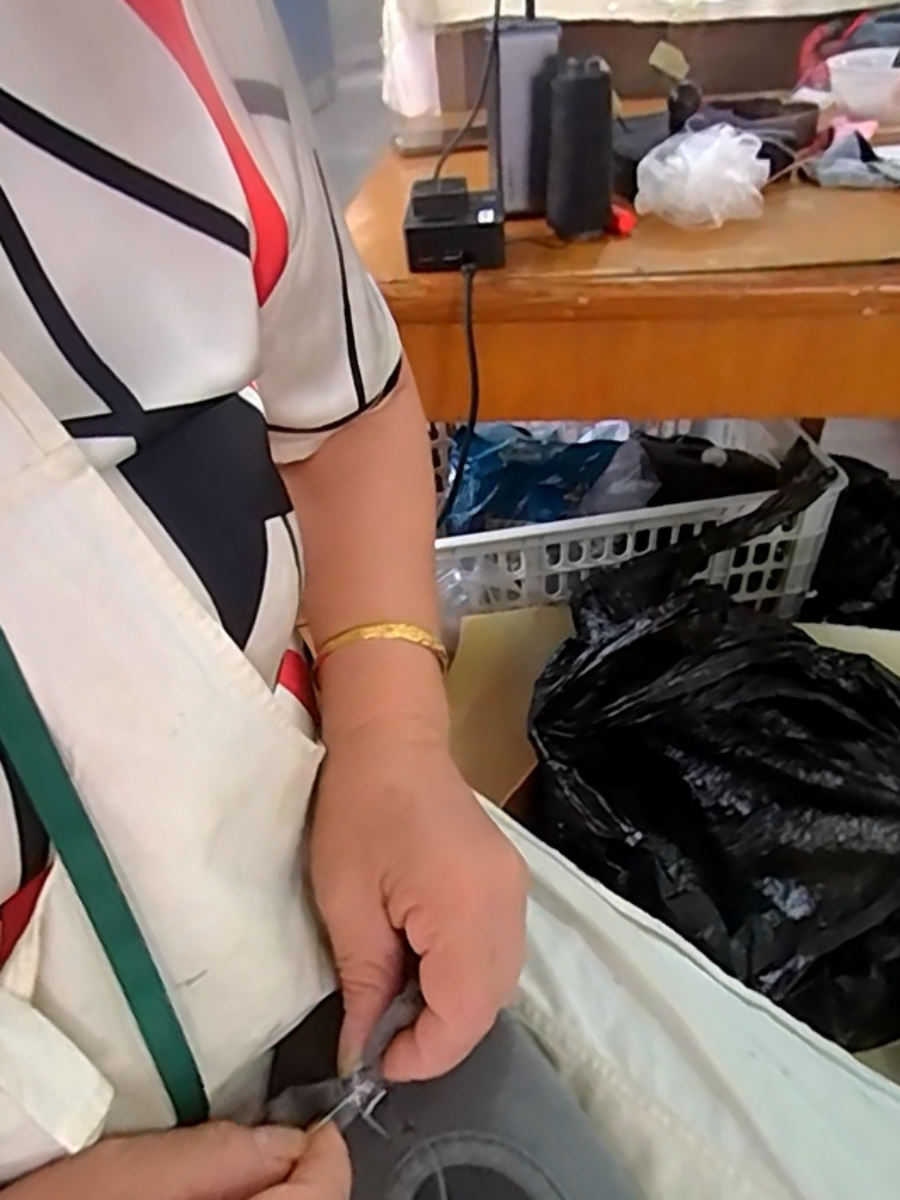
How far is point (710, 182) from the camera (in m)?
0.572
